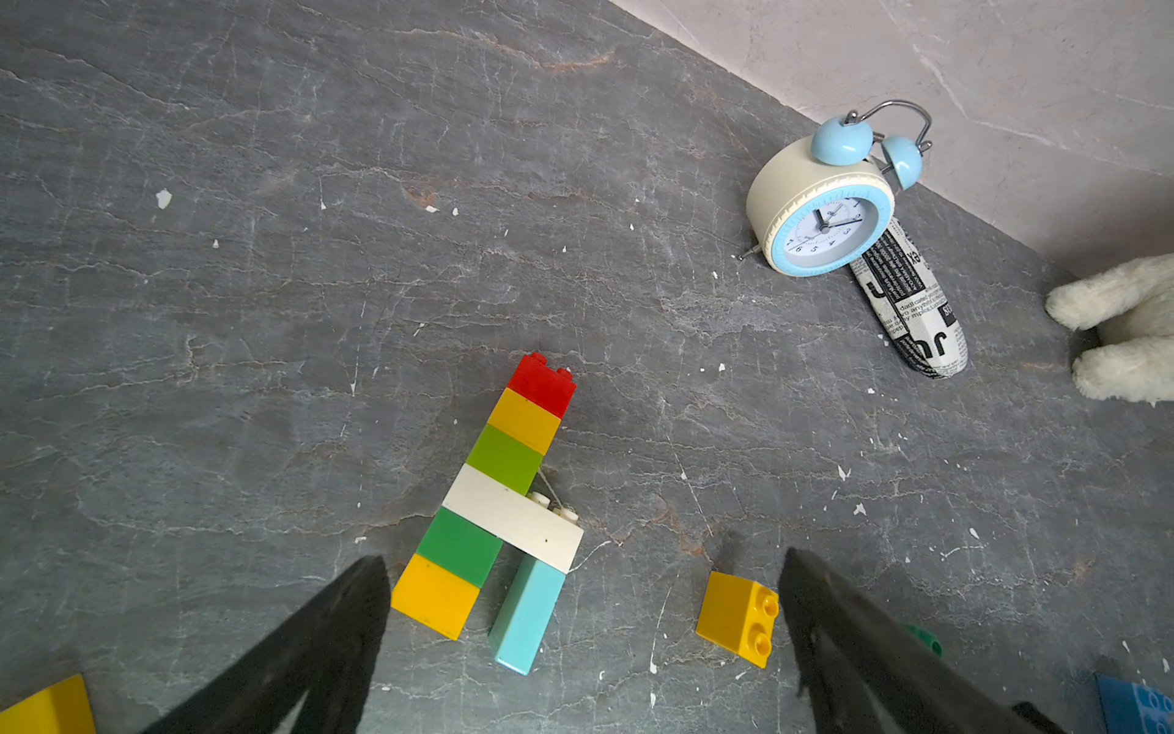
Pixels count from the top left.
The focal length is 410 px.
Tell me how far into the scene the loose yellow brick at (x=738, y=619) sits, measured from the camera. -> 0.203 m, roughly.
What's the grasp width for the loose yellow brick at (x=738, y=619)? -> 0.038 m, roughly.
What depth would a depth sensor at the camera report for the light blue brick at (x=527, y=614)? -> The light blue brick at (x=527, y=614) sits about 0.176 m away.
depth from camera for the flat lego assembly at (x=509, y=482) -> 0.191 m or so.
